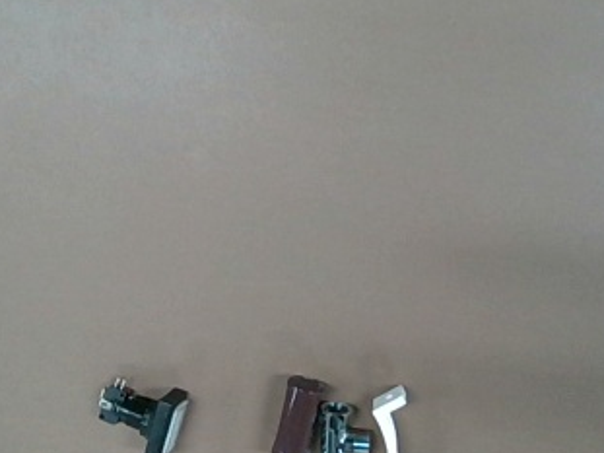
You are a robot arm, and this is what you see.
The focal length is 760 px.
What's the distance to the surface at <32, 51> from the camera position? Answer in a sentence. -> The depth at the surface at <32, 51> is 55.3 centimetres.
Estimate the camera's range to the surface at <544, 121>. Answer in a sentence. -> From the viewpoint of this photo, the surface at <544, 121> is 54.3 centimetres away.
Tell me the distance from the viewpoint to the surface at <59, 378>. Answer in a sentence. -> The camera sees the surface at <59, 378> at a depth of 58.5 centimetres.
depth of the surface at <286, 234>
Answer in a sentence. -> The camera is separated from the surface at <286, 234> by 56.2 centimetres.
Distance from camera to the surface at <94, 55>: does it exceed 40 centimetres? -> yes
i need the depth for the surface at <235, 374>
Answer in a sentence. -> Along the camera's viewing axis, the surface at <235, 374> is 57.8 centimetres out.
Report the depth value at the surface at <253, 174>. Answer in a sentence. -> Relative to the camera, the surface at <253, 174> sits at a depth of 55.7 centimetres.
